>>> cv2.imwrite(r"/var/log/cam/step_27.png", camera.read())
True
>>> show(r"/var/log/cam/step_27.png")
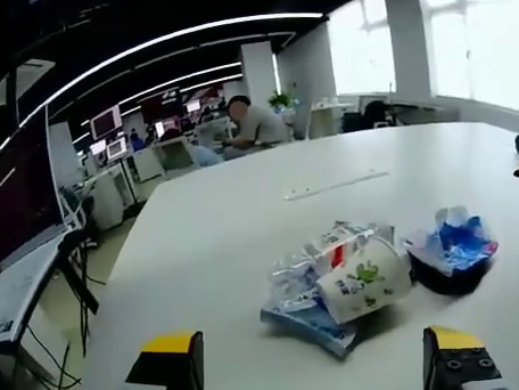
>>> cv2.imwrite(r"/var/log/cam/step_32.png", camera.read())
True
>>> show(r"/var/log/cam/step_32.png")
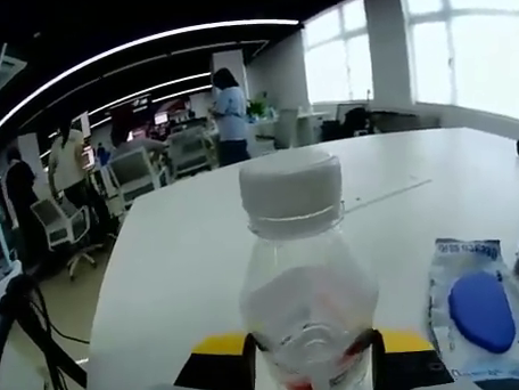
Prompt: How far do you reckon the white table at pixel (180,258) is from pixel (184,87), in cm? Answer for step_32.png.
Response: That's roughly 637.7 cm.

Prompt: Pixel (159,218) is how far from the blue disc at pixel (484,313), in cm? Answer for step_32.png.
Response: roughly 64.0 cm

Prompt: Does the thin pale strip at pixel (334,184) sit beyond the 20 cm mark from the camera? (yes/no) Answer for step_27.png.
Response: yes

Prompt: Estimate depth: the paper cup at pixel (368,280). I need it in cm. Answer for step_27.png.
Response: 19.7 cm or so.

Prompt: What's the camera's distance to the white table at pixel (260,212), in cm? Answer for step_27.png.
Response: About 52.8 cm from the camera.

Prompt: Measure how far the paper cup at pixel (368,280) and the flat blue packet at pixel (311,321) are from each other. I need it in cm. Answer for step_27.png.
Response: roughly 7.8 cm

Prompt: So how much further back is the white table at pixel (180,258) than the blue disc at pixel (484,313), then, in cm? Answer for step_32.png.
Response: Close to 24.2 cm.

